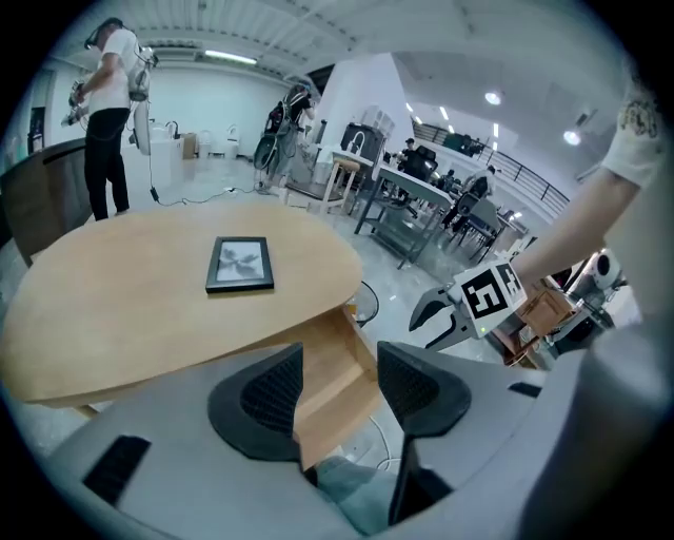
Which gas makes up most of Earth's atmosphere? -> Nitrogen.
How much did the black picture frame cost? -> Can't tell from the photo.
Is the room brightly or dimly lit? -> Brightly lit.
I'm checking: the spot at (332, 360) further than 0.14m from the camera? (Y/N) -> Y
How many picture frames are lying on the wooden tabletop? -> There is one picture frame on the tabletop.
